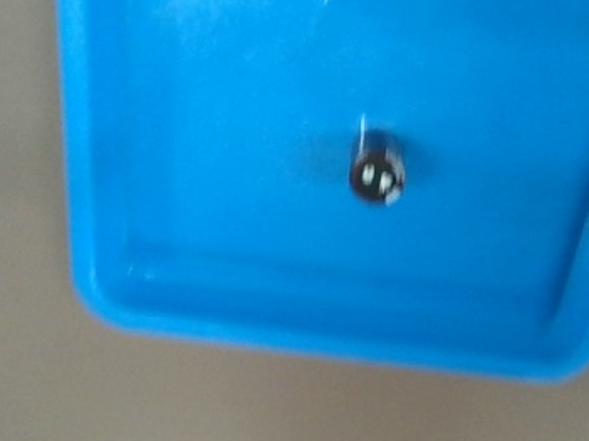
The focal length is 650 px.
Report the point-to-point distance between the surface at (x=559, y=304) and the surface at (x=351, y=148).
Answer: 17.2 centimetres
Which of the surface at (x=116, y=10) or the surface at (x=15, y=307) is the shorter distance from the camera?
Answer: the surface at (x=116, y=10)
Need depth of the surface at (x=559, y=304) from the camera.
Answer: 40.9 centimetres
